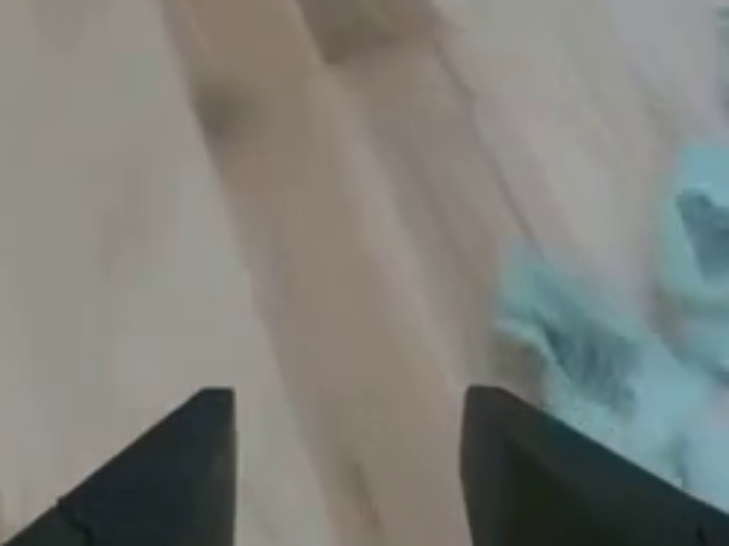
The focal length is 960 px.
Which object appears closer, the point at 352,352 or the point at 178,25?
the point at 352,352

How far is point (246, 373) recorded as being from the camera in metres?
0.266

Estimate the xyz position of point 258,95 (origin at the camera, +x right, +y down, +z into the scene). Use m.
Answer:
(-0.034, -0.056, 0.303)

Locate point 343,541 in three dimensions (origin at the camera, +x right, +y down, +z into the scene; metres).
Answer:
(-0.006, 0.068, 0.244)

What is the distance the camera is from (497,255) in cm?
26.9

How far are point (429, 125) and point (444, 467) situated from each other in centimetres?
10.2

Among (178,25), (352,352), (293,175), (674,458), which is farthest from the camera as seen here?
(178,25)

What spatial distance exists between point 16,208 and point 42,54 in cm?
6.1

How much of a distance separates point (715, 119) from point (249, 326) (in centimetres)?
14.1

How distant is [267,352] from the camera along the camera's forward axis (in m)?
0.267

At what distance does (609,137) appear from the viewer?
0.278m

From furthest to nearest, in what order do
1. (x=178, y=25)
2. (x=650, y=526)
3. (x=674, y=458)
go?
(x=178, y=25), (x=674, y=458), (x=650, y=526)

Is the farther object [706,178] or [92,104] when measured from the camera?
[92,104]

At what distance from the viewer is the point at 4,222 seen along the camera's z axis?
29.9 centimetres

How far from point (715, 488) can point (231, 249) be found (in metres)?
0.142

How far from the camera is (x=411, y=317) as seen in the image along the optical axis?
26.5 cm

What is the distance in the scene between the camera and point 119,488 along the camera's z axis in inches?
3.03

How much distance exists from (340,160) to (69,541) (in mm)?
228

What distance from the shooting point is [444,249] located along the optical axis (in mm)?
272

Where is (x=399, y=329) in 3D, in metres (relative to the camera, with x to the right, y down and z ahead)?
(0.009, 0.015, 0.264)

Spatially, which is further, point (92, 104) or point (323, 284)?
point (92, 104)

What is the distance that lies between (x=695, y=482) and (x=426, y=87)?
0.134 m

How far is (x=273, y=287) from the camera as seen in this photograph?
275 mm
